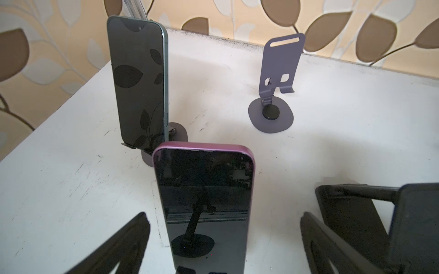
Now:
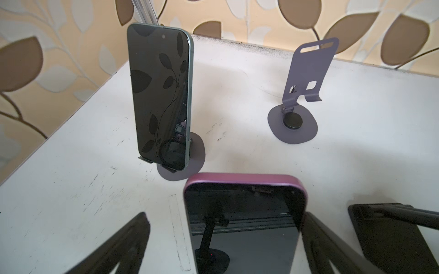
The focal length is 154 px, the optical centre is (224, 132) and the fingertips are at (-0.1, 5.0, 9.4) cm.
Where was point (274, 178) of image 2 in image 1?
[227, 146]
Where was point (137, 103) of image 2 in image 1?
[118, 91]
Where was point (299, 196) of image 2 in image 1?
[248, 162]
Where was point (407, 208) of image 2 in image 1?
[361, 185]
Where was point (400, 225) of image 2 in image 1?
[357, 200]
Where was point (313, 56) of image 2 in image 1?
[283, 50]
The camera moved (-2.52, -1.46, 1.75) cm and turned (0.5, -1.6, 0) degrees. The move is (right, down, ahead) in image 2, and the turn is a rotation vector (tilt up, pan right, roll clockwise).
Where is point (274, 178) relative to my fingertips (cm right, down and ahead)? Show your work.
Same point in image 1: (227, 146)
Lens distortion: small
With the camera's turn undone = (227, 146) rotated by (-0.5, 1.6, 0) degrees = (231, 147)
Disparity in x = 231 - 274 = -43 px
Pixels from centre = 231 - 224 = 7 px
Depth = (focal length · move right - pixels from centre · move ahead) / disparity = (154 · (-2.52) - 7 · 1.75) / (-43) = (-388.08 - 12.25) / (-43) = -400.33 / (-43) = 9.3 cm
Right of the camera ≈ 3.0 cm
Down from the camera ≈ 2.6 cm
From the fingertips = (right, down, depth) - fingertips = (3.0, 2.6, 9.3) - (-0.1, 5.0, 9.4) = (3.1, -2.4, -0.1) cm
Between the fingers? no
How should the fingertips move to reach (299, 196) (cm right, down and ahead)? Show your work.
Same point in image 1: (248, 162)
Lens distortion: small
With the camera's turn undone = (248, 162) rotated by (-0.5, 1.6, 0) degrees = (252, 164)
Disparity in x = 252 - 299 = -47 px
Pixels from centre = 252 - 224 = 28 px
Depth = (focal length · move right - pixels from centre · move ahead) / disparity = (154 · (-2.52) - 28 · 1.75) / (-47) = (-388.08 - 49) / (-47) = -437.08 / (-47) = 9.3 cm
Right of the camera ≈ 4.5 cm
Down from the camera ≈ 3.6 cm
From the fingertips = (right, down, depth) - fingertips = (4.5, 3.6, 9.3) - (-0.1, 5.0, 9.4) = (4.6, -1.4, -0.1) cm
Between the fingers? maybe
